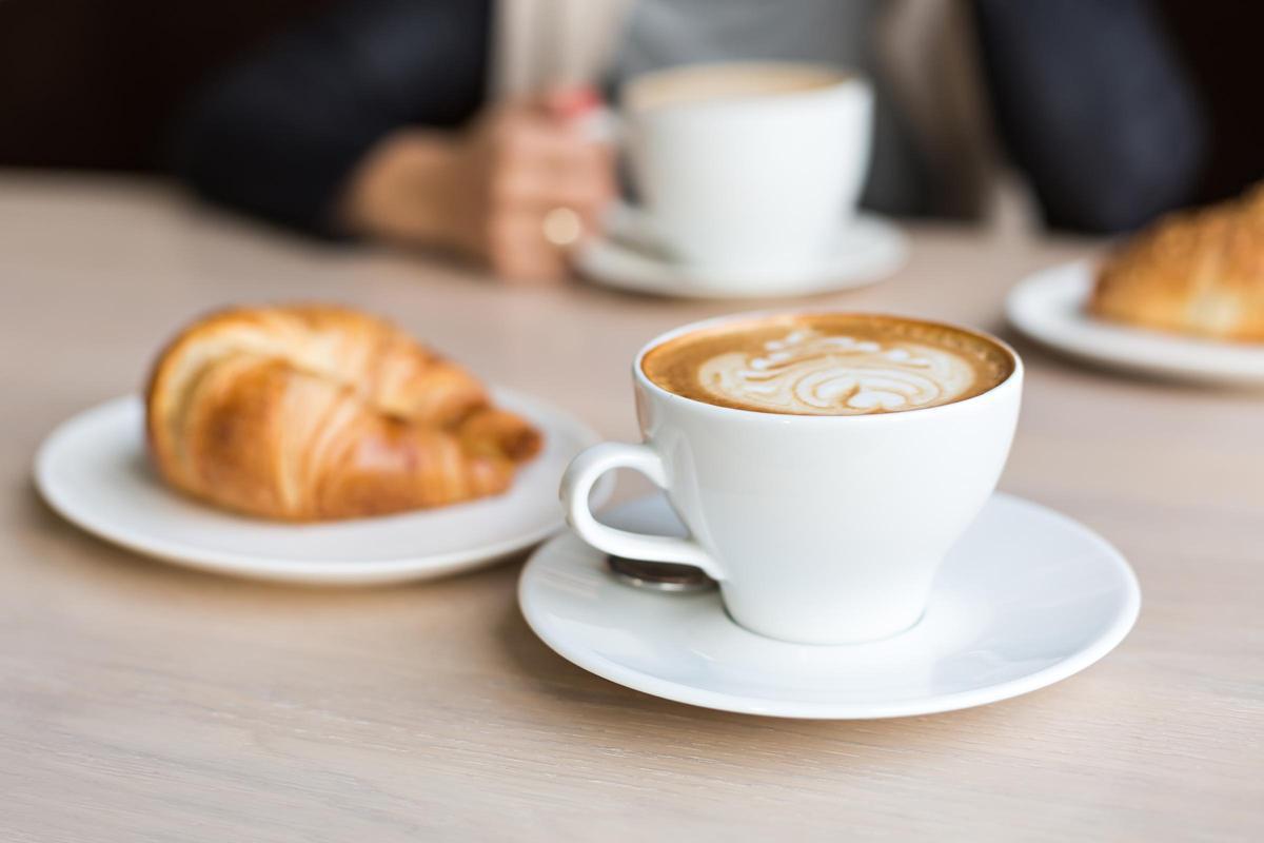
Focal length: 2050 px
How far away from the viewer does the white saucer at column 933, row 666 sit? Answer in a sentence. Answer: As far as I can tell, the white saucer at column 933, row 666 is 0.514m from the camera.
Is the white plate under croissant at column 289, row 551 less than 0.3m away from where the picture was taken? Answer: no
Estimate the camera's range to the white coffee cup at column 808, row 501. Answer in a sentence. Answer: The estimated depth of the white coffee cup at column 808, row 501 from the camera is 0.509m.
